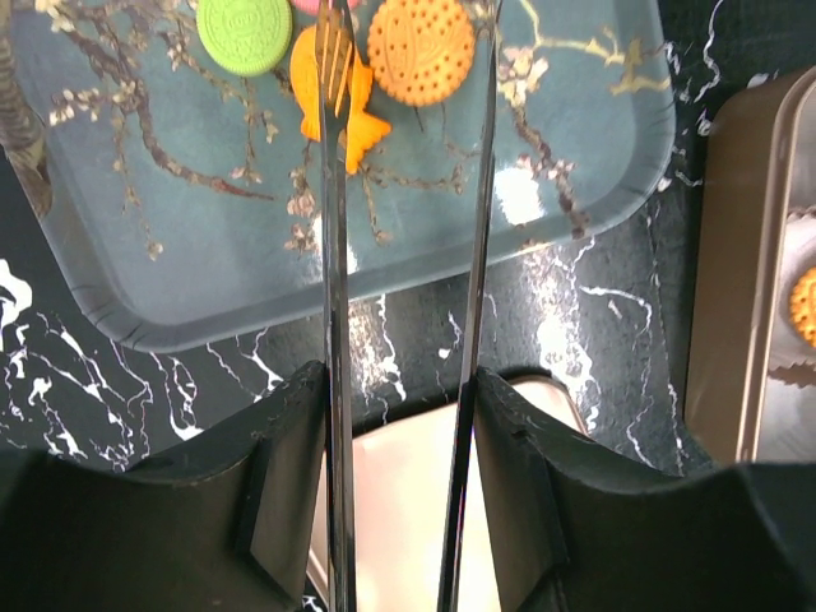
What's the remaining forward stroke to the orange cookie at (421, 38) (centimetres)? 14.7
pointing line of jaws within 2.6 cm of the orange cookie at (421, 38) no
